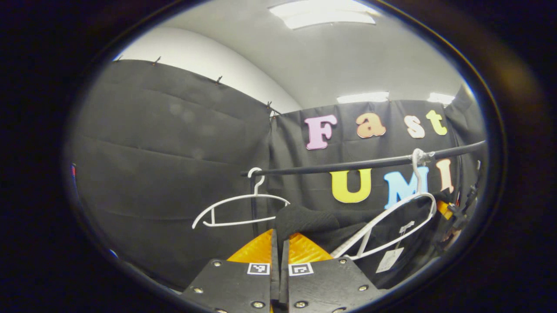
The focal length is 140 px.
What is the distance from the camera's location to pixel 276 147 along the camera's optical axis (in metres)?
1.227

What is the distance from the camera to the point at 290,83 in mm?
2212

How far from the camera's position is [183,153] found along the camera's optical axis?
2.183 feet

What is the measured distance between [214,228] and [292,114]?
4.079 feet

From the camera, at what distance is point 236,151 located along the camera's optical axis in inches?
38.29

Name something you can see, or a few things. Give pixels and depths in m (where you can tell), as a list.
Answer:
- black knit garment (330, 228)
- white hanger (392, 217)
- dark rail (348, 165): 0.262 m
- paper tag (388, 260)

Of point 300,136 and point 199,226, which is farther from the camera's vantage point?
point 300,136

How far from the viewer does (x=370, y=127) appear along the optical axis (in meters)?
0.909

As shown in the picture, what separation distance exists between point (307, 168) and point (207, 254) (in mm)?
891

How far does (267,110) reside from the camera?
1.360 meters

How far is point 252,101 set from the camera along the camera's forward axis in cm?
122.0

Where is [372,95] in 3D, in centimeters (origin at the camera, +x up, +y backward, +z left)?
(140.5, -199.3, -187.2)

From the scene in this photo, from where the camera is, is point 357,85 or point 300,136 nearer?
point 300,136

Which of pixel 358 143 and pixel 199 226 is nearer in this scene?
pixel 199 226

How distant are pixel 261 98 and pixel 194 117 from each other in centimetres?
117.3

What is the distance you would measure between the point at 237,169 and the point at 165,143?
1.747 feet

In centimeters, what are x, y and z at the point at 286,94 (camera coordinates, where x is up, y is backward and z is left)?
(137.6, -236.7, -16.0)

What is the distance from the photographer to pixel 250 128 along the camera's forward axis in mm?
1138
